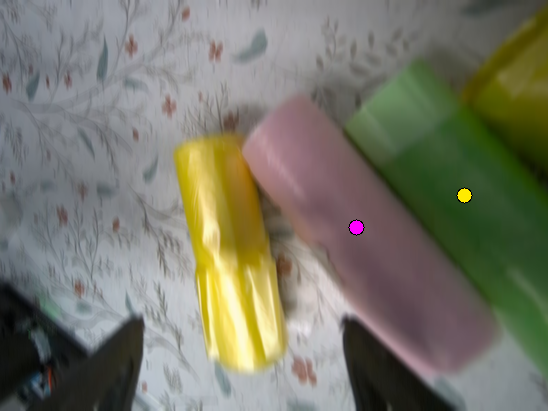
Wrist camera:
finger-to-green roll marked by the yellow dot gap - 0.11m
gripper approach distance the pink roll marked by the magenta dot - 0.03m
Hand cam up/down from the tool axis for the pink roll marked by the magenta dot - up
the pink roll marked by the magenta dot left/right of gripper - right
